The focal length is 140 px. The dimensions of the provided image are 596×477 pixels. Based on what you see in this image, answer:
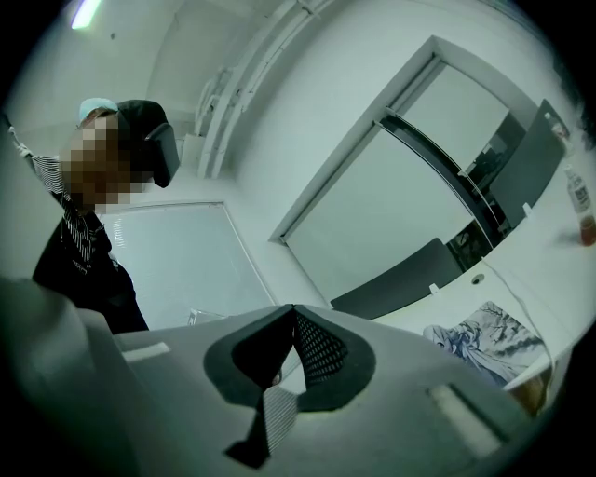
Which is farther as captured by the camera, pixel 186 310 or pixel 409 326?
pixel 186 310

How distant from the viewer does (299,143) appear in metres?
0.962

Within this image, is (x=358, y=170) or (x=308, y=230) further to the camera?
(x=308, y=230)

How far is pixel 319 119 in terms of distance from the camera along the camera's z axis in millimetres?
818

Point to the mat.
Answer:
(489, 340)

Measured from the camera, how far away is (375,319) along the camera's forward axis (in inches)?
29.85

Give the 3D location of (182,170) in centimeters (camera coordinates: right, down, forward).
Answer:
(-133.7, -76.6, 128.9)

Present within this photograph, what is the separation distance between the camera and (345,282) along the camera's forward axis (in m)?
1.061

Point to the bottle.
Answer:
[579, 200]

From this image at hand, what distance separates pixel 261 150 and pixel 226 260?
1089mm

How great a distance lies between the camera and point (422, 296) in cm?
57.1

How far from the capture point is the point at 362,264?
3.112 ft

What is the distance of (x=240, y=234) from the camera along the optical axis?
1.254m

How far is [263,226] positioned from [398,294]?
1.242m

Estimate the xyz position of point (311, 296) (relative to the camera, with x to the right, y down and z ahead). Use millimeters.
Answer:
(137, 563, 1229)

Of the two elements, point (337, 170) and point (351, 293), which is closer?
point (351, 293)

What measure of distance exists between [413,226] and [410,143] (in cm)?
51.5

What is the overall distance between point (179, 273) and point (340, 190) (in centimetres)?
128.0

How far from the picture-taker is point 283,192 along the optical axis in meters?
1.141
